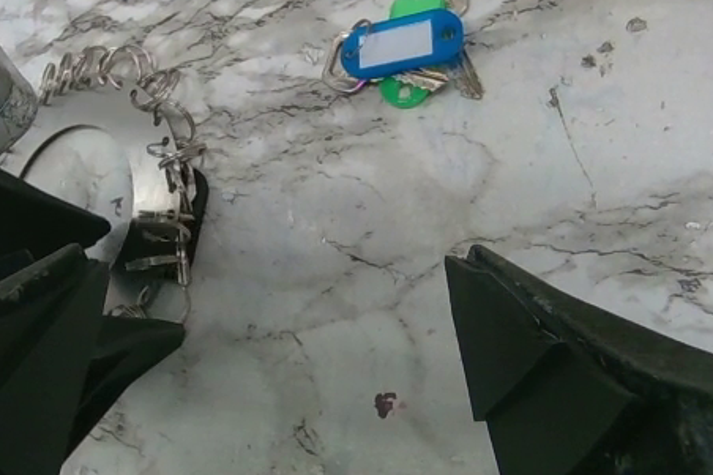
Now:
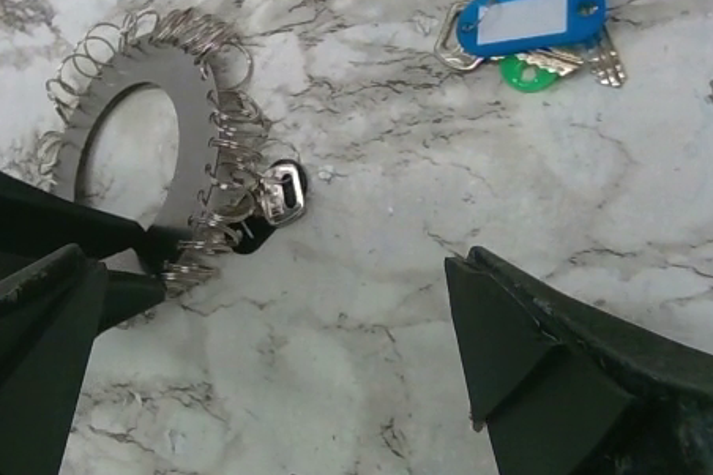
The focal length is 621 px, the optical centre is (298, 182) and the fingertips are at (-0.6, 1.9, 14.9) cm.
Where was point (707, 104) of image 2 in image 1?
[549, 109]
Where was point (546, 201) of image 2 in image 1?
[427, 201]
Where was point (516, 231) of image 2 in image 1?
[404, 229]
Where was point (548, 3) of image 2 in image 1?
[416, 31]
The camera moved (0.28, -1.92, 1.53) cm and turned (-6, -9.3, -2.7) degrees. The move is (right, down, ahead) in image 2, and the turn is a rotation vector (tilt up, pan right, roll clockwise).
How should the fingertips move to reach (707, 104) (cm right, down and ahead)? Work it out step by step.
In image 1: (549, 109)
Lens distortion: small
Without the rotation = (549, 109) rotated by (6, 9.3, 2.7) degrees = (687, 48)
Parallax in y = 48 - 104 = -56 px
Pixels from centre = 48 - 182 = -134 px
Depth = (focal length * move down - pixels from centre * move ahead) / parallax = (621 * (-1.92) - (-134) * 1.53) / (-56) = (-1192.32 - (-205.02)) / (-56) = -987.3 / (-56) = 17.6 cm
Right of the camera ≈ 11.8 cm
Down from the camera ≈ -2.2 cm
From the fingertips = (right, down, depth) - fingertips = (11.8, -2.2, 17.6) - (-0.6, 1.9, 14.9) = (12.4, -4.1, 2.7) cm
Between the fingers? no
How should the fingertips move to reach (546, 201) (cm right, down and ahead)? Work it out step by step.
In image 1: (427, 201)
Lens distortion: small
Without the rotation = (427, 201) rotated by (6, 9.3, 2.7) degrees = (538, 144)
Parallax in y = 144 - 201 = -57 px
Pixels from centre = 144 - 182 = -38 px
Depth = (focal length * move down - pixels from centre * move ahead) / parallax = (621 * (-1.92) - (-38) * 1.53) / (-57) = (-1192.32 - (-58.14)) / (-57) = -1134.18 / (-57) = 19.9 cm
Right of the camera = (x - centre x) * depth / focal length = (546 - 298) * 19.9 / 621 = 7.9 cm
Down from the camera = (y - centre y) * depth / focal length = (201 - 182) * 19.9 / 621 = 0.6 cm
From the fingertips = (right, down, depth) - fingertips = (7.9, 0.6, 19.9) - (-0.6, 1.9, 14.9) = (8.5, -1.3, 5.0) cm
Between the fingers? no
